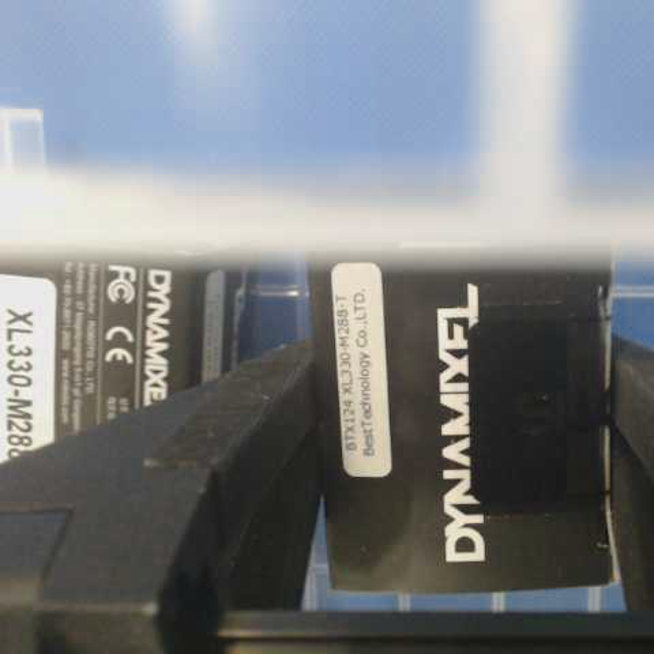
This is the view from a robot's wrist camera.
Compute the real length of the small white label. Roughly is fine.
Around 3 cm.
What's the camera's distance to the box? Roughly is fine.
Around 14 cm.
